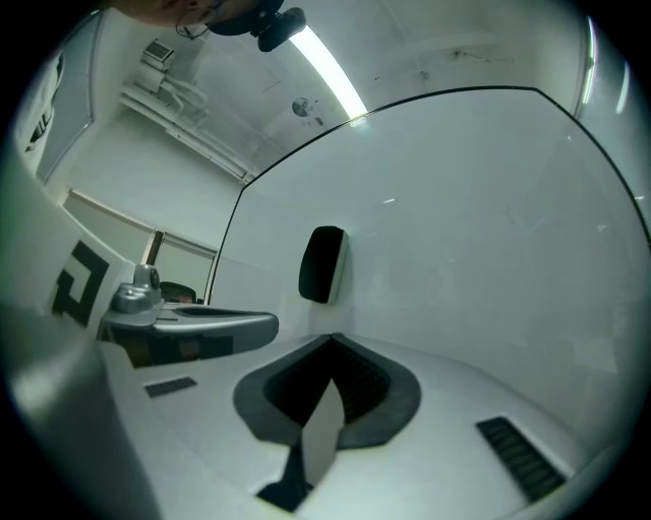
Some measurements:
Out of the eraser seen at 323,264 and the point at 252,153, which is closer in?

the eraser seen at 323,264

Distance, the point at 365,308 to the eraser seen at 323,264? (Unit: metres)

The distance is about 0.082 metres.

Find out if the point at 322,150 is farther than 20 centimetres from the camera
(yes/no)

yes

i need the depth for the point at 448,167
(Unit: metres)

Close to 0.180 metres.

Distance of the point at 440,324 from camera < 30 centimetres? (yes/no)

yes

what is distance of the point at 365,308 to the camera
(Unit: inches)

Somewhere near 7.6 inches.

